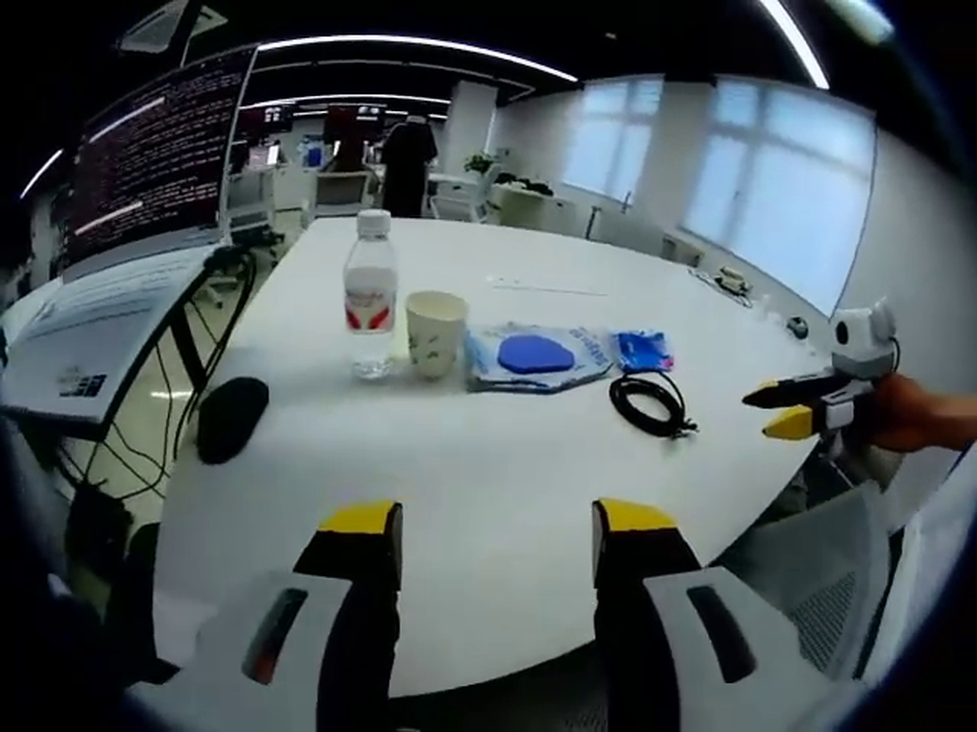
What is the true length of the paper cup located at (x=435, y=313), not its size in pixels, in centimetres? 9.5 centimetres
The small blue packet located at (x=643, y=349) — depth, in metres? 0.499 metres
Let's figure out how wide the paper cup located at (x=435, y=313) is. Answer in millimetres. 57 millimetres
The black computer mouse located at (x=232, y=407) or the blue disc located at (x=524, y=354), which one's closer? The black computer mouse
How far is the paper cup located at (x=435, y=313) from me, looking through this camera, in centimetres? 33.3 centimetres
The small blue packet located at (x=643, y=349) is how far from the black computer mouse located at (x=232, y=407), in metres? 0.565 metres
